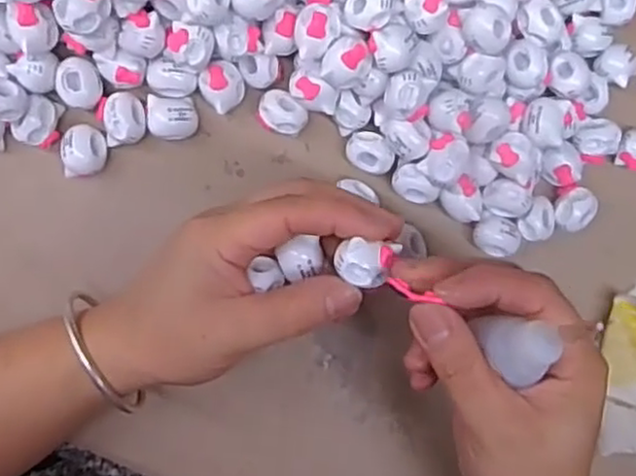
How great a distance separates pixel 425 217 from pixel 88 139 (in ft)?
0.597

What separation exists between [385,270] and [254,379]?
12.1 cm

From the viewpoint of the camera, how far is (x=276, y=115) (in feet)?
1.181

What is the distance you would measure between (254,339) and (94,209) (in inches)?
5.44

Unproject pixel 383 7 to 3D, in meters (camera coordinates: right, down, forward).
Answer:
(0.030, -0.107, 0.321)

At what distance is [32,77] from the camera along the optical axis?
0.342 meters

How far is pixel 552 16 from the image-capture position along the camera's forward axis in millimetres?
352

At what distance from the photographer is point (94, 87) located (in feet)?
1.152

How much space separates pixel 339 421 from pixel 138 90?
209 millimetres

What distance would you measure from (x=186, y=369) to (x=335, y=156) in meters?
0.148

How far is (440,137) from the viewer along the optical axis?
1.172 feet

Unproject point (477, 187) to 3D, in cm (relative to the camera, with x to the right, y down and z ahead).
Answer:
(8.6, -2.8, 37.3)

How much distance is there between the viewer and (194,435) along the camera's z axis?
0.382 meters

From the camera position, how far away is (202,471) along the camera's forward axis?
1.261 ft

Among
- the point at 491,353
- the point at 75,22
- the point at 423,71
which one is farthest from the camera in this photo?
the point at 423,71

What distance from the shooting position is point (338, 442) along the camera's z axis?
39.1 centimetres

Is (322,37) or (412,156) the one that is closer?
(322,37)

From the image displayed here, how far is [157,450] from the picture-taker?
1.252ft

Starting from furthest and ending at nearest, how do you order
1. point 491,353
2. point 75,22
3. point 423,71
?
point 423,71 → point 75,22 → point 491,353

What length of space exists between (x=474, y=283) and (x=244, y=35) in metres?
0.167

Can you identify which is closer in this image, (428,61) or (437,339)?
(437,339)

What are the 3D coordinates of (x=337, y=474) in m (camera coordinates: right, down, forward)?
(0.011, 0.133, 0.393)

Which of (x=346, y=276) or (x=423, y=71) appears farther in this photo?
(x=423, y=71)
